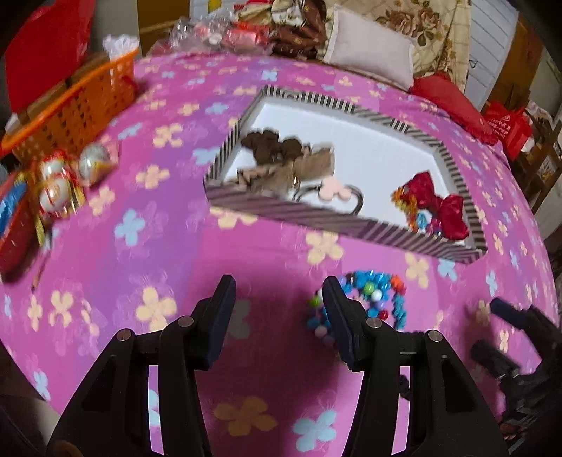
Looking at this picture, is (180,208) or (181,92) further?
(181,92)

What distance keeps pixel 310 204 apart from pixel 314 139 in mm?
146

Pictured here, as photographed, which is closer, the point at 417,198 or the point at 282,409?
the point at 282,409

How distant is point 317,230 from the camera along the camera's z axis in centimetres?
20.1

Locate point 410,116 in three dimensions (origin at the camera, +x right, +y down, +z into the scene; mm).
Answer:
(321, -277, 401)

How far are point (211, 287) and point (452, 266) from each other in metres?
0.266

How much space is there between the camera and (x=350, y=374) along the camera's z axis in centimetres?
13.6

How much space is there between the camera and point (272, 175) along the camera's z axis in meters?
0.188

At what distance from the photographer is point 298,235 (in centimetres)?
19.7

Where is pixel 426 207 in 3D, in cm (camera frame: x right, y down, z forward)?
(18.6, -2.9, 22.4)

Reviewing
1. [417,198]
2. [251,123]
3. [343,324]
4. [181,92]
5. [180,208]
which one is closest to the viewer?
[343,324]

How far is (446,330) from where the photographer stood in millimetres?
156

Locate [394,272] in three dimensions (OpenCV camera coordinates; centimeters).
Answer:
(11.3, 4.1, 18.6)

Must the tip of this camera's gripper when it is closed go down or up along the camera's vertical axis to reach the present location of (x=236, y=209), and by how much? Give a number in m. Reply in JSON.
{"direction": "up", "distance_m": 0.054}

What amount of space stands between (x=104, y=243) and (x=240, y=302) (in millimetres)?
153

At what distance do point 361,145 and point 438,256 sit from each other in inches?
7.37

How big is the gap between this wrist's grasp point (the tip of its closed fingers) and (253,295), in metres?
0.042

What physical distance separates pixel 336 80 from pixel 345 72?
0.113 meters

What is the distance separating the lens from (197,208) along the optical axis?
20.0 centimetres

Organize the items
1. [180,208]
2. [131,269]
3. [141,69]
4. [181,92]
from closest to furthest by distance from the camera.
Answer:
[131,269]
[180,208]
[181,92]
[141,69]

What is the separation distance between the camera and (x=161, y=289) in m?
0.156

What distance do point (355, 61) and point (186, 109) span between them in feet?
2.348

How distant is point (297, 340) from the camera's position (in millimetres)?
148

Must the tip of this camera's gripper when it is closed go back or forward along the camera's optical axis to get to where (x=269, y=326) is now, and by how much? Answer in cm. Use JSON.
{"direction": "forward", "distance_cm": 2.2}

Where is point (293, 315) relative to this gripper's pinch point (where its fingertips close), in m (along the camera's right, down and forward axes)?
(0.012, 0.032, 0.028)

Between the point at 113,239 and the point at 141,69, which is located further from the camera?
the point at 141,69

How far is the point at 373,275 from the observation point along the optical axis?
170 millimetres
